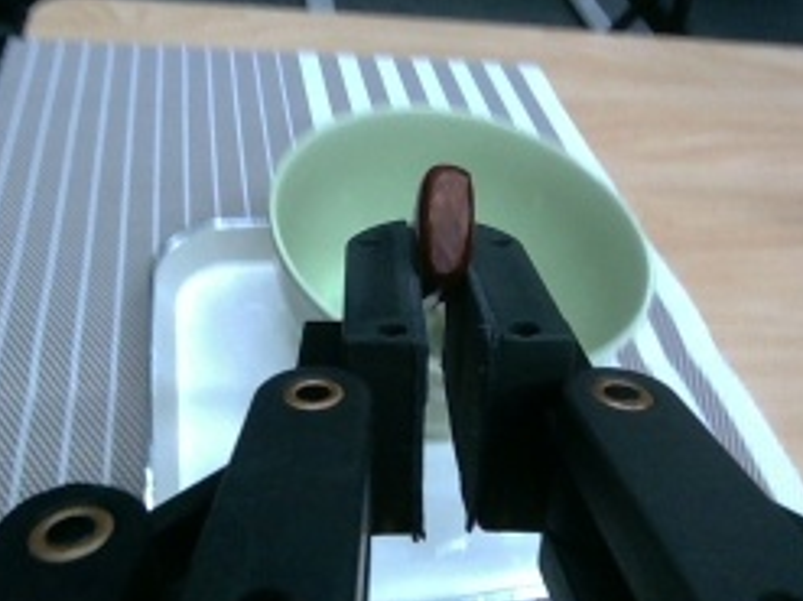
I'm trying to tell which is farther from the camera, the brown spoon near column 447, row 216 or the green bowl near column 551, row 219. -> The green bowl.
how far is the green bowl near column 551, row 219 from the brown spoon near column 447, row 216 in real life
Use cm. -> 17.5 cm.
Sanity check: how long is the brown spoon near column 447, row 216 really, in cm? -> 1.5 cm.
